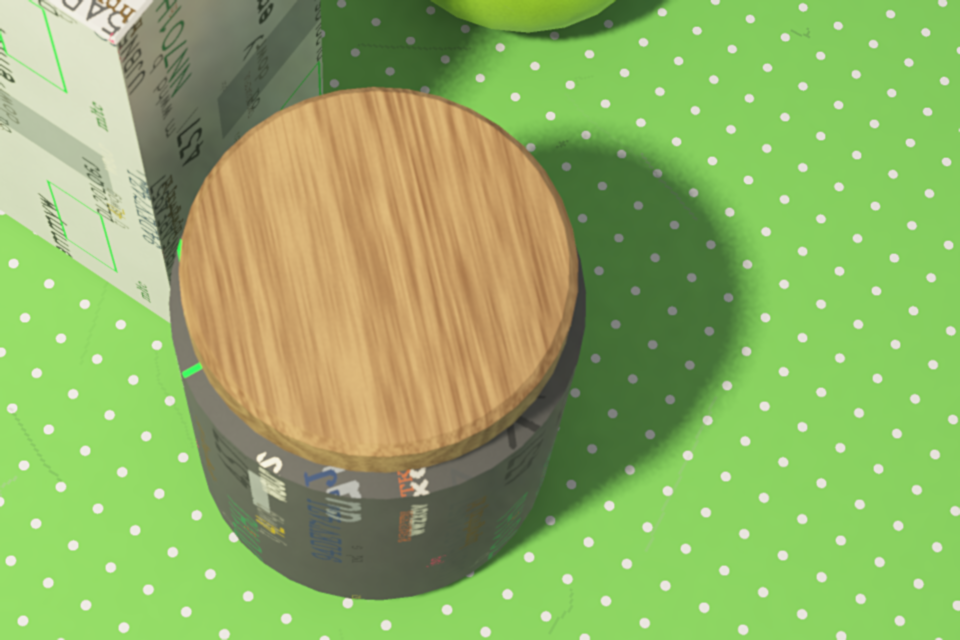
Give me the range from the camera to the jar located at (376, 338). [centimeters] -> 43 cm.
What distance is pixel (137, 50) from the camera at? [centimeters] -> 41 cm.
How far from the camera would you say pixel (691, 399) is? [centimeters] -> 55 cm.
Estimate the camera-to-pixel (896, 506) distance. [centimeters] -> 54 cm.
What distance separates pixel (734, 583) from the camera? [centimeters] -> 53 cm.
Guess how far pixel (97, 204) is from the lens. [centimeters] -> 50 cm.
